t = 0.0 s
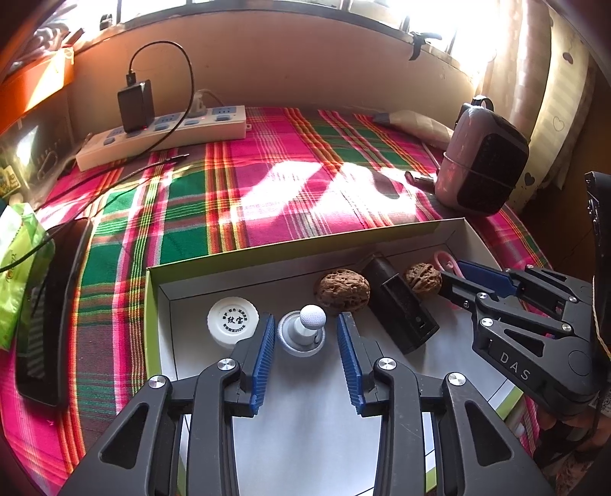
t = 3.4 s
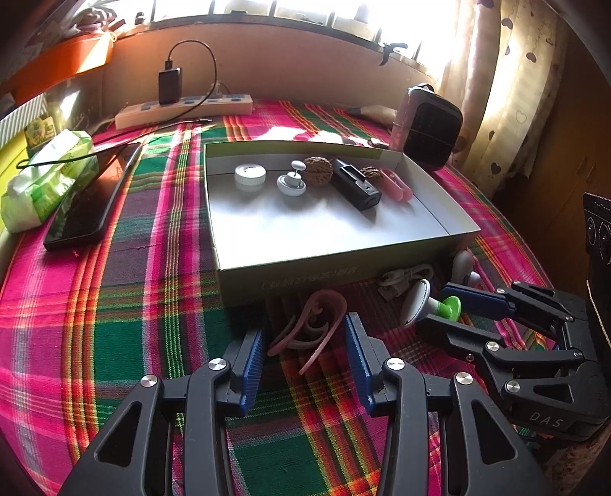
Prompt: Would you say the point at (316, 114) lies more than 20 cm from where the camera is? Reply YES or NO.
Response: YES.

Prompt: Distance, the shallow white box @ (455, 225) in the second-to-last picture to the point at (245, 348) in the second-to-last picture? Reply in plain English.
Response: Straight-line distance, the shallow white box @ (455, 225) in the second-to-last picture to the point at (245, 348) in the second-to-last picture: 19.1 cm.

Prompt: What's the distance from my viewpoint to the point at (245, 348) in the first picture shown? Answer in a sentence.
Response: The distance from the camera to the point at (245, 348) in the first picture shown is 8.8 cm.

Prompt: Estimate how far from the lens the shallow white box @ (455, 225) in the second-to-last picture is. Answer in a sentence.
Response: Relative to the camera, the shallow white box @ (455, 225) in the second-to-last picture sits at a depth of 17.7 cm.

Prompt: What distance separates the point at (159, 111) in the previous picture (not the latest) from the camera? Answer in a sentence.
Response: The point at (159, 111) in the previous picture (not the latest) is at a depth of 30.3 cm.

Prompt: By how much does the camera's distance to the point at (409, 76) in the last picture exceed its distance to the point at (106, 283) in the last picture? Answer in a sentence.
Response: Subtracting the depth of the point at (106, 283) in the last picture from that of the point at (409, 76) in the last picture gives 35.5 cm.

